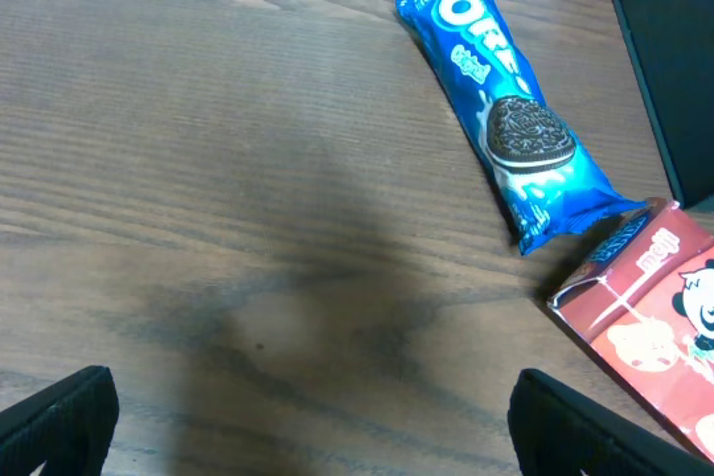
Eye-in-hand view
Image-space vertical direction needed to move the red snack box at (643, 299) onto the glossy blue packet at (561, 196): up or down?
up

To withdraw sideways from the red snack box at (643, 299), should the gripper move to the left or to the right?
left

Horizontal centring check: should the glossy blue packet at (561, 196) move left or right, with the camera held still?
left

